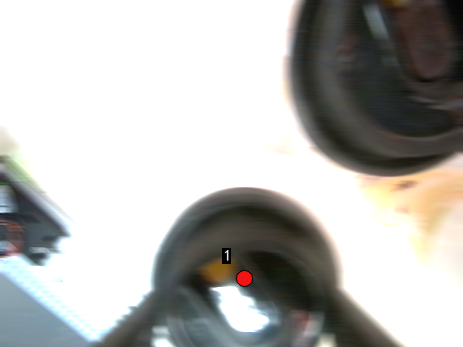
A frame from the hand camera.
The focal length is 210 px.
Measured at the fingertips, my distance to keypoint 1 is 1.8 centimeters.
